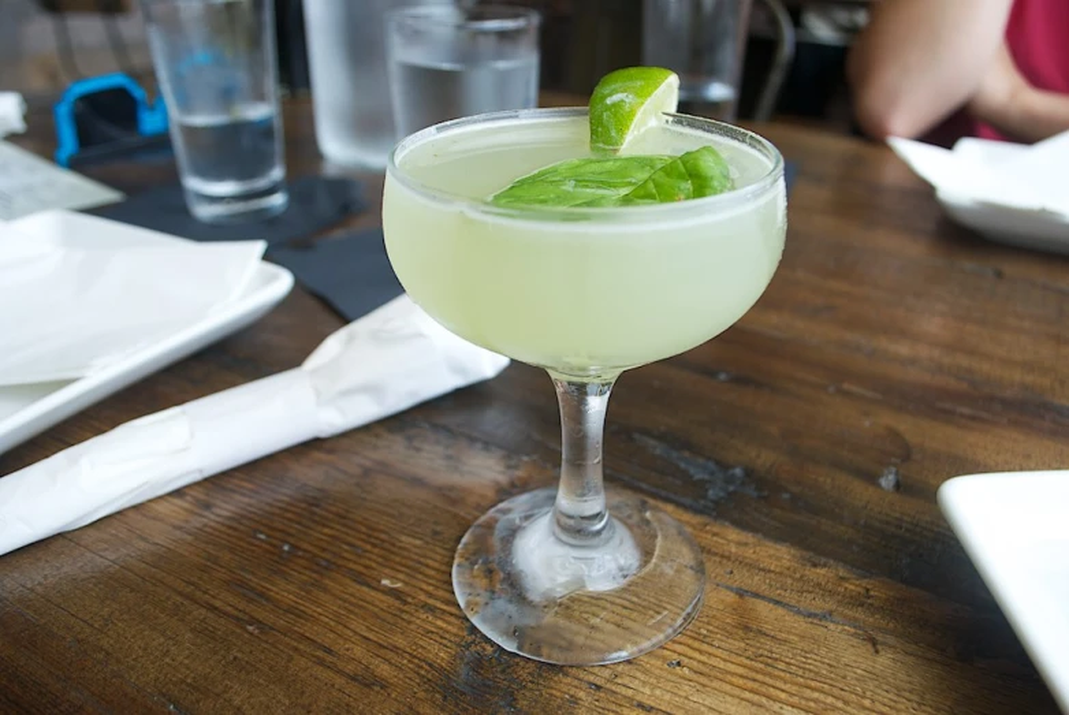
The true width of the coupe glass at (584, 347) is 8.0 cm.
The depth of the coupe glass at (584, 347) is 30.5 cm.
In this image, the depth of the blue plastic object is roughly 63.4 cm.
From the lens, the glass foot is about 34.1 cm away.
Based on the photo, the length of the glass foot is estimated at 6.6 cm.
